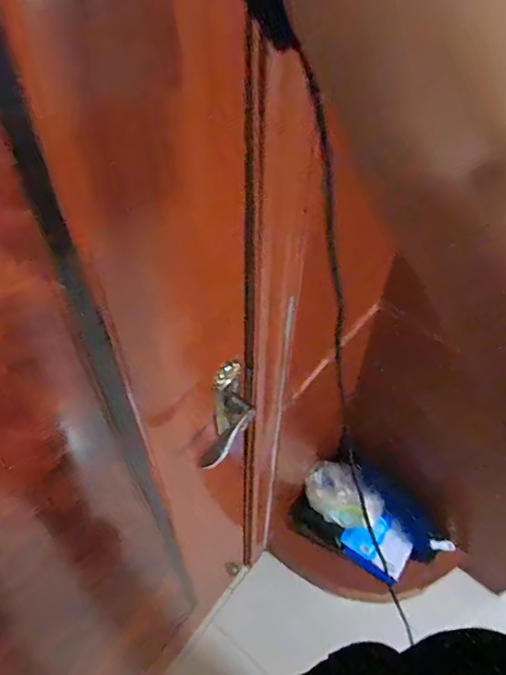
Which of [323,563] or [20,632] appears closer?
[20,632]

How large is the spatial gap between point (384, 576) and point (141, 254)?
3.194ft

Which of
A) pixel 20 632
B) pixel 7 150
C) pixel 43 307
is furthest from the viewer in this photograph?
pixel 20 632

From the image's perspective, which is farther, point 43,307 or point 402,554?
point 402,554

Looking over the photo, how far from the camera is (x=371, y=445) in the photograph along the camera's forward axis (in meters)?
1.220

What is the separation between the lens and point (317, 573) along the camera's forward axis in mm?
1290

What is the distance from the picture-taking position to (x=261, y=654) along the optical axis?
1.264m

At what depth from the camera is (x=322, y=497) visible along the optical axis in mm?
1267

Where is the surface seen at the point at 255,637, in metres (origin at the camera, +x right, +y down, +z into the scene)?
(0.008, 0.800, 1.280)

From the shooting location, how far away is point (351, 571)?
4.123 ft

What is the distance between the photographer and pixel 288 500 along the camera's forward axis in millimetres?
1293

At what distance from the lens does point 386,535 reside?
127.4 centimetres

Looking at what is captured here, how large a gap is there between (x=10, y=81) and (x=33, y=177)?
0.164 ft

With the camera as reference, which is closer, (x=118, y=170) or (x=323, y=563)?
(x=118, y=170)

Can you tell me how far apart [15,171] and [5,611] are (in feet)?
3.446

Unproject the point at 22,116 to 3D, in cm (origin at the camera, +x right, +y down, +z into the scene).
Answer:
(-12.0, -11.5, 24.8)

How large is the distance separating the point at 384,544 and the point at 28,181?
4.224 ft

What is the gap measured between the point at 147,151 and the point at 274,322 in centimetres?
34.9

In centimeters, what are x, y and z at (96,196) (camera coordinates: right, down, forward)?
(-26.0, -23.5, 79.2)

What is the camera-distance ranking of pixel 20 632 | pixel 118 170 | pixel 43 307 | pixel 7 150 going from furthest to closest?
pixel 20 632
pixel 118 170
pixel 43 307
pixel 7 150

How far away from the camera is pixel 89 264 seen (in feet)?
2.955

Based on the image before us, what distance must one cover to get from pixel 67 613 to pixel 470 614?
1.002 meters

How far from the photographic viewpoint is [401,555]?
1.258 m
